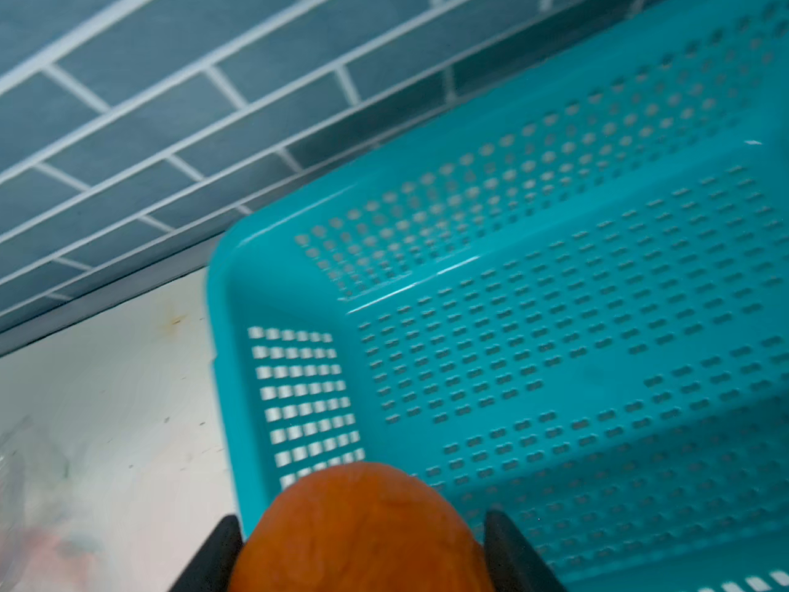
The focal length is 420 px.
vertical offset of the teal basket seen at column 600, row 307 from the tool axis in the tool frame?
It's 3.6 cm down in the gripper's frame.
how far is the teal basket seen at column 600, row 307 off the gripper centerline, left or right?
Best guess: 15.3 cm to the right.
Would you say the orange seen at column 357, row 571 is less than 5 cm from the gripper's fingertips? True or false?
True.
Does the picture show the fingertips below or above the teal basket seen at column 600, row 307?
In the picture, the fingertips are below the teal basket seen at column 600, row 307.
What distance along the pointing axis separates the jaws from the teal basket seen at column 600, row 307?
About 16.8 cm, forward only.
